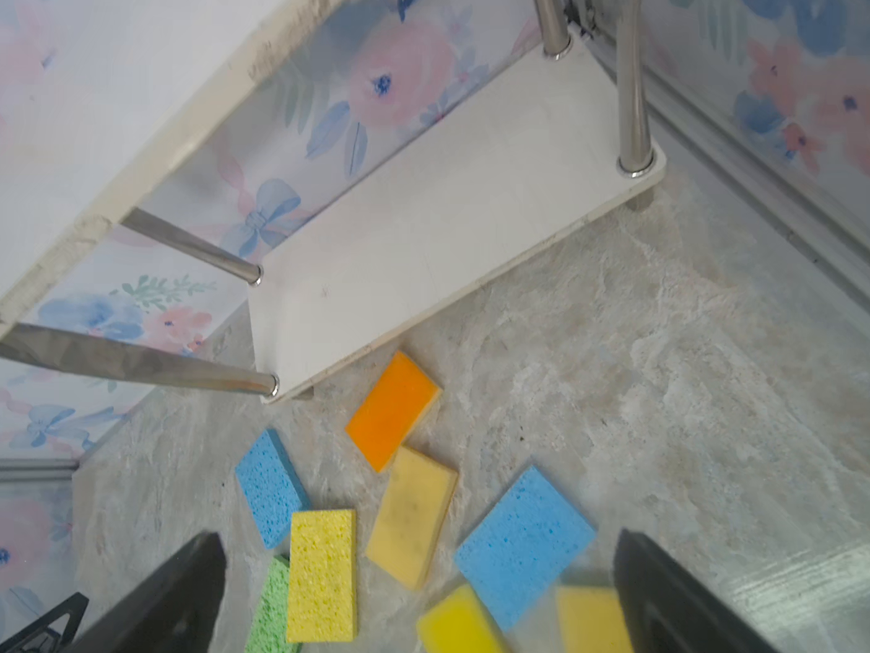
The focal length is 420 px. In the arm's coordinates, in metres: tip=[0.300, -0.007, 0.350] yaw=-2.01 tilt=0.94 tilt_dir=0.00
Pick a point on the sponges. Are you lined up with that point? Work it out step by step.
Sponges: pixel (525, 545)
Spot straight below the gripper: (604, 500)
Gap right in the image ≈ -0.072 m
Gap up in the image ≈ -0.036 m
Image right, in the arm's axes = (cos(yaw), sin(yaw)) = (cos(-2.01), sin(-2.01)) = (-0.425, -0.905)
Image up, in the arm's axes = (-sin(yaw), cos(yaw)) = (0.905, -0.425)
Move = gap right × image right + gap up × image up = -0.072 × (-0.425, -0.905) + (-0.036) × (0.905, -0.425) = (-0.002, 0.080) m
New position = tip + move = (0.300, -0.007) + (-0.002, 0.080) = (0.298, 0.073) m
Distance to move = √((-0.002)² + 0.080²) = 0.080 m
Lined up (within 0.02 m)? 0.080 ≥ 0.02, so no
